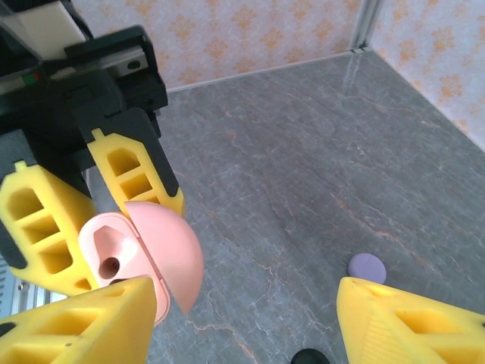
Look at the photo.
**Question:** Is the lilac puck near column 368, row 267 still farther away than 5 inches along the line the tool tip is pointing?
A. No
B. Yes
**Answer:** B

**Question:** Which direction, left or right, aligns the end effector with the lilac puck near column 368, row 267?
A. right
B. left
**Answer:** A

